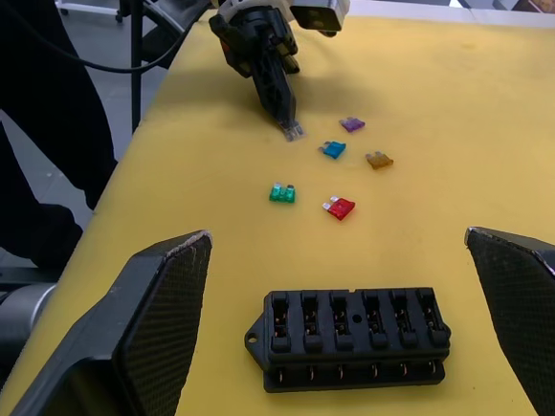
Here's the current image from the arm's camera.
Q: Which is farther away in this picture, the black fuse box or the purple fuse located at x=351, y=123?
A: The more distant is the purple fuse.
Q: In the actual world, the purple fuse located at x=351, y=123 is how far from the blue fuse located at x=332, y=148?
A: roughly 4.2 cm
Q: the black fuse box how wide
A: 4.7 cm
